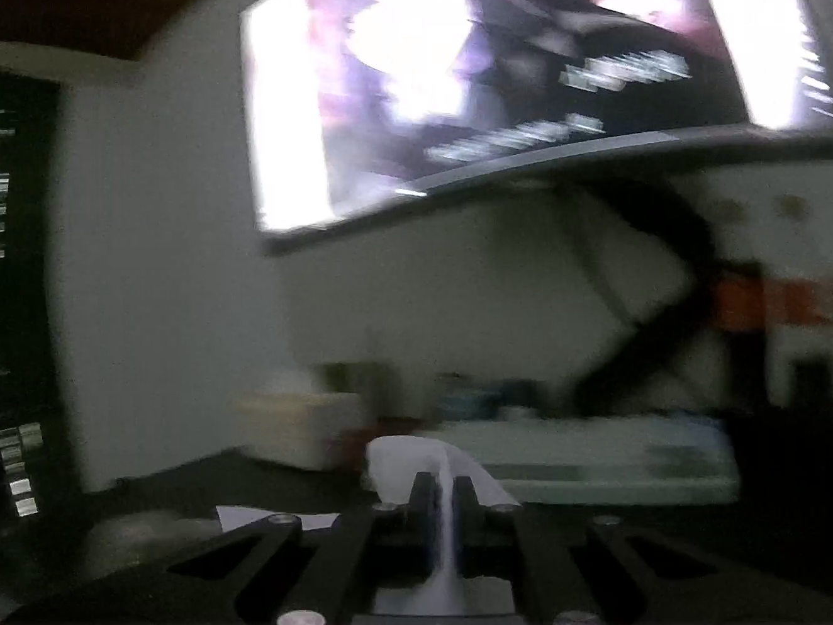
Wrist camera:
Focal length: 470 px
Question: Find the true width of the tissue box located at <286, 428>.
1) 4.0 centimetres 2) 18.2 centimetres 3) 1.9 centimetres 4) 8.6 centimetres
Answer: 4) 8.6 centimetres

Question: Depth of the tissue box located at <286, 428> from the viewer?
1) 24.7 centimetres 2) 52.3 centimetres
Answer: 2) 52.3 centimetres

